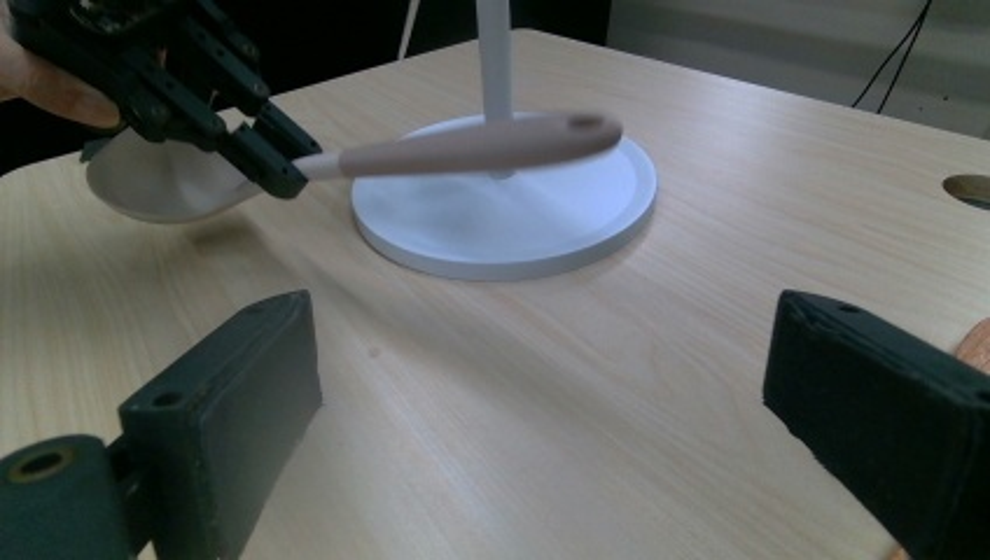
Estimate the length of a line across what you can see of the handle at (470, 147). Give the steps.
Real size ≈ 15.7 cm
Edge pixels: (298, 167), (620, 131)
Apparent size = √((620 - 298)² + (167 - 131)²) = 324 px
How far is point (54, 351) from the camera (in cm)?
26.2
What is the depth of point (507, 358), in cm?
23.8
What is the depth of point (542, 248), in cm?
28.4
